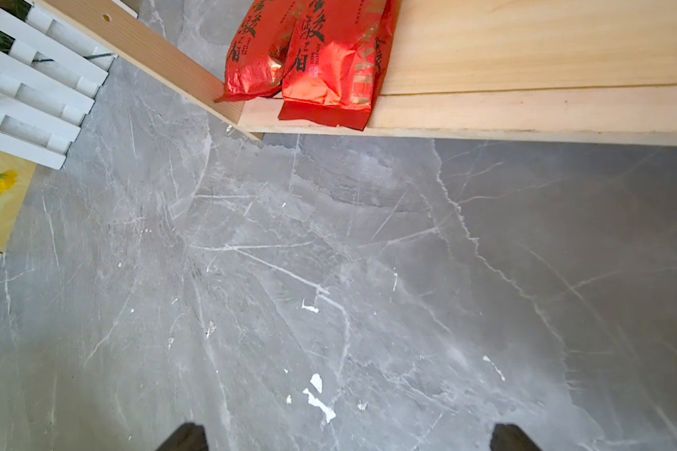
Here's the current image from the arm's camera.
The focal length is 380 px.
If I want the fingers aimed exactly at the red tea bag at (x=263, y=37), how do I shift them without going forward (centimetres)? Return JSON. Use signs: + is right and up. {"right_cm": -5.0, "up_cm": 8.0}
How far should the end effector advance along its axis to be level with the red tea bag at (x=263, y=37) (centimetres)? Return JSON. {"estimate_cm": 19.9}
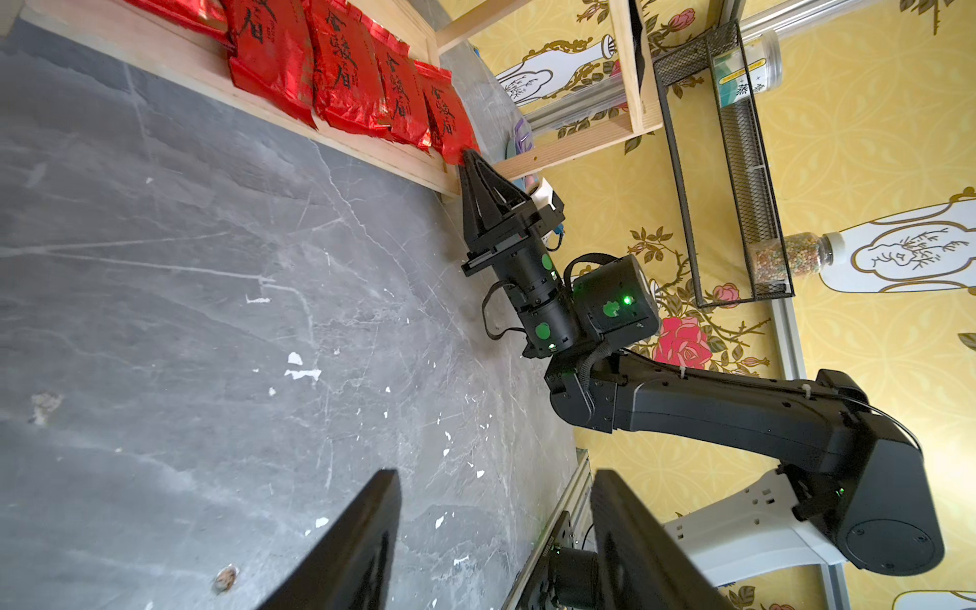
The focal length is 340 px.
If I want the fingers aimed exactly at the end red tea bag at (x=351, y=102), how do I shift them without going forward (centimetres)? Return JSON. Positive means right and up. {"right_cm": -9.2, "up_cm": 9.3}
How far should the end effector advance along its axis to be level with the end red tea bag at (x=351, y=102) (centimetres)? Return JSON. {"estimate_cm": 19.4}
